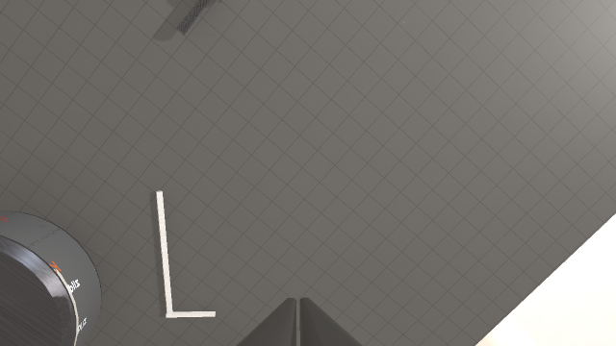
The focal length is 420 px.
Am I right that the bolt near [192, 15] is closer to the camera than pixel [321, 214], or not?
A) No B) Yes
B
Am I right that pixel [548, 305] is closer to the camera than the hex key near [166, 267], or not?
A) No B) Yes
A
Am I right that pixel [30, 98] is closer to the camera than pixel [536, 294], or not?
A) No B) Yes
B
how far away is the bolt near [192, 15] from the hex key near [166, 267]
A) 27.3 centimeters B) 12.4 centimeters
B
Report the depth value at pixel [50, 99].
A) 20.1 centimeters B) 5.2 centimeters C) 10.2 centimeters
A
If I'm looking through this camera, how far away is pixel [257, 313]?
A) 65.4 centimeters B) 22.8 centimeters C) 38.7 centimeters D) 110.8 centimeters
B
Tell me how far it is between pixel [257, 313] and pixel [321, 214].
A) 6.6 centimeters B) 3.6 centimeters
A
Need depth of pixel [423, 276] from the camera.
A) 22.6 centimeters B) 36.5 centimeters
A
